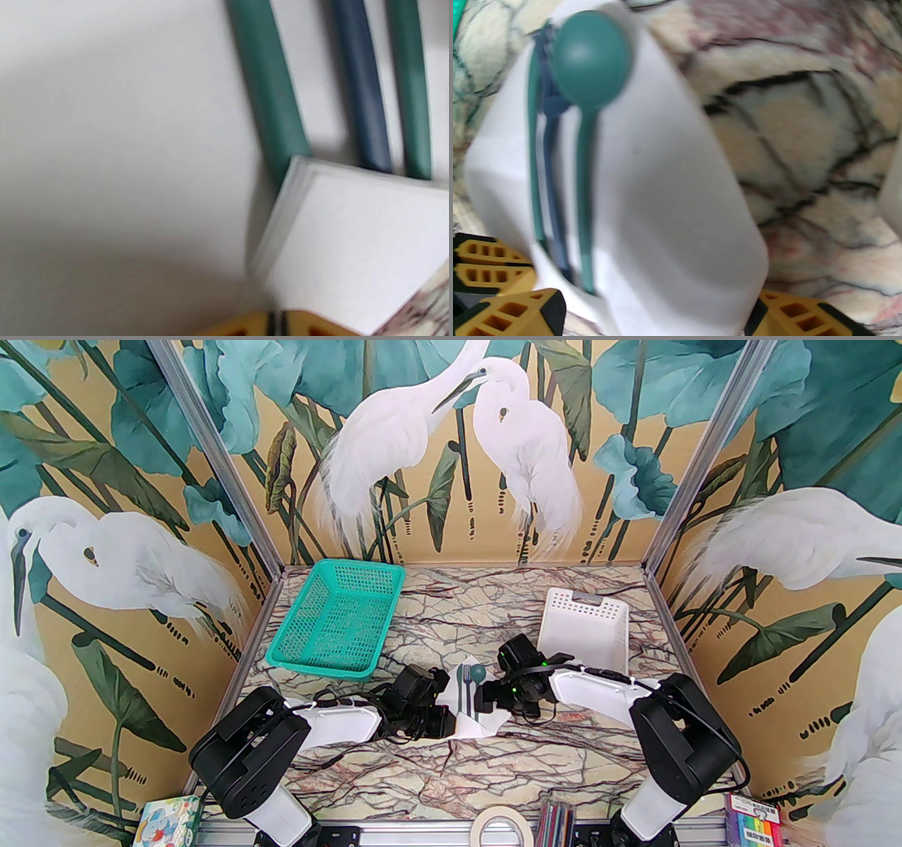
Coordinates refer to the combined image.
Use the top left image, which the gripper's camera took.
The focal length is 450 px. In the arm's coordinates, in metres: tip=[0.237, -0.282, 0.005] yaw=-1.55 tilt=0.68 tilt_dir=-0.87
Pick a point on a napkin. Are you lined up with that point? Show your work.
Napkin: pixel (55, 10)
Where the gripper would land, going straight down: (255, 311)
Offset right in the picture ≈ -0.039 m
Offset up in the picture ≈ 0.062 m
Picture right, in the arm's axes = (cos(yaw), sin(yaw)) = (cos(-1.55), sin(-1.55)) = (0.021, -1.000)
Picture up, in the arm's axes = (-sin(yaw), cos(yaw)) = (1.000, 0.021)
Move = offset right × picture right + offset up × picture up = -0.039 × (0.021, -1.000) + 0.062 × (1.000, 0.021) = (0.061, 0.040) m
New position = tip + move = (0.237, -0.282) + (0.061, 0.040) = (0.298, -0.242) m
Length of the move = √(0.061² + 0.040²) = 0.073 m
Lined up (within 0.02 m)? 0.073 ≥ 0.02, so no
